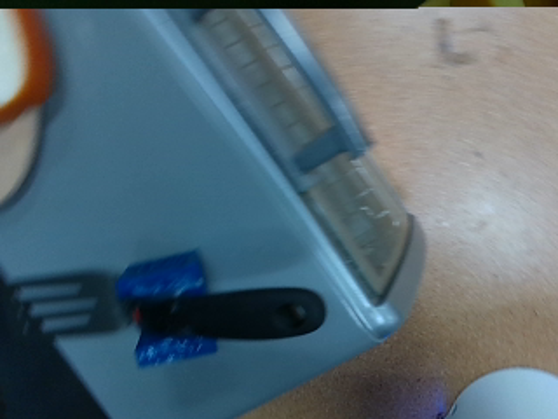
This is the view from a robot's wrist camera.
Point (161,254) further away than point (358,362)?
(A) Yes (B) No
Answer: B
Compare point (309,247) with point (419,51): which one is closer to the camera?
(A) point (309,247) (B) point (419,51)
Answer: A
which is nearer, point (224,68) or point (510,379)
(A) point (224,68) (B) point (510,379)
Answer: A
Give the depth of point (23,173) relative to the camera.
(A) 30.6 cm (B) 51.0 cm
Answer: A
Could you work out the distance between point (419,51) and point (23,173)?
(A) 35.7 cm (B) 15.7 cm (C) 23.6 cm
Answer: A
